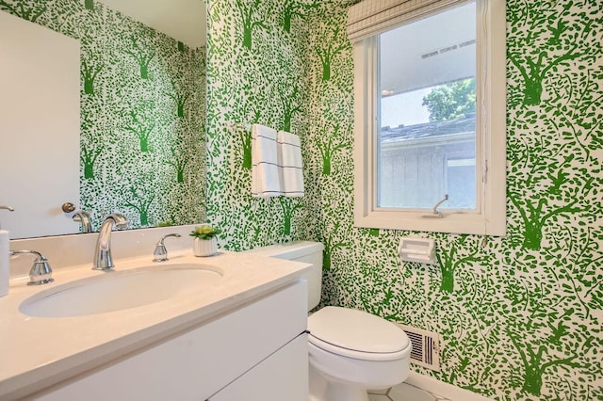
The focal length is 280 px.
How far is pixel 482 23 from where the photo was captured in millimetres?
1312

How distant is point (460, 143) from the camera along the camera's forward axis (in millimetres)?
1408

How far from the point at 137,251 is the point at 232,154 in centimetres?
61

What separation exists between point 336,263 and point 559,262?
105 centimetres

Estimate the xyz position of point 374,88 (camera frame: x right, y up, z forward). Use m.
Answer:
(0.44, 0.67, 1.65)

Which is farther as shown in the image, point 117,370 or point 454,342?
point 454,342

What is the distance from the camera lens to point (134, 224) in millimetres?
1018

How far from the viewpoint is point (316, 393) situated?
1.41 m

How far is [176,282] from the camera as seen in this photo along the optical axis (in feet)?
3.01

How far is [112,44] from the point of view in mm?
964

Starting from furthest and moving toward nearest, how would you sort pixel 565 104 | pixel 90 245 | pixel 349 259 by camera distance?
pixel 349 259 → pixel 565 104 → pixel 90 245

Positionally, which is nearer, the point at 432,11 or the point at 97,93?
the point at 97,93

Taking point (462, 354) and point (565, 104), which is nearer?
point (565, 104)

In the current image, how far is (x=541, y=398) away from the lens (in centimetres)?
117

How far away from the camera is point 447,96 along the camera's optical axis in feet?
4.75

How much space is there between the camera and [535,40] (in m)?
1.17

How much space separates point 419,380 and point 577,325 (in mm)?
754

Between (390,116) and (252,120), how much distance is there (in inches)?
31.8

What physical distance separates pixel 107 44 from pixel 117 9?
0.48ft

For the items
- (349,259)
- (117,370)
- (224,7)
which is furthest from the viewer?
(349,259)

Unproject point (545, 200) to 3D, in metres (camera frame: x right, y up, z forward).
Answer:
(1.03, 0.00, 1.16)

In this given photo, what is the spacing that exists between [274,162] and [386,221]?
2.32 feet

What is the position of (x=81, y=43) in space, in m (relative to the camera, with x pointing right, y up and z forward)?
(-0.71, 0.51, 0.89)
